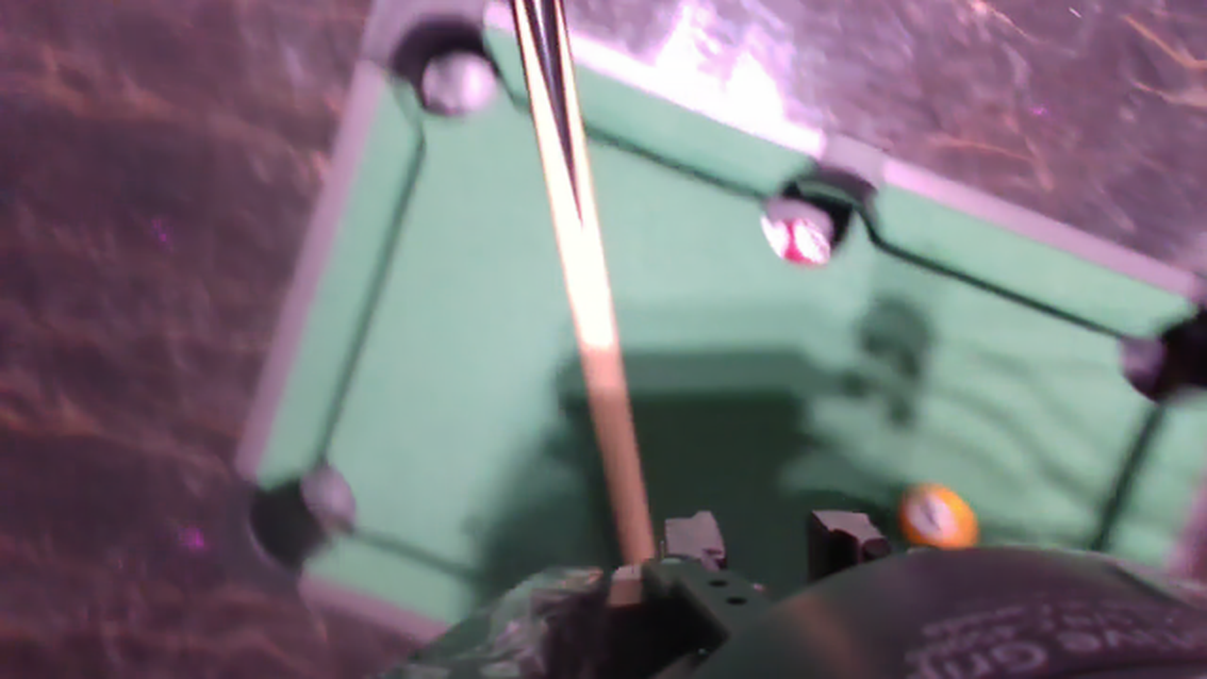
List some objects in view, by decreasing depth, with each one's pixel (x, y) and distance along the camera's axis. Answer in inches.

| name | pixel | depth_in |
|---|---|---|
| orange billiard ball | [930, 515] | 12.4 |
| wooden cue stick | [553, 97] | 11.6 |

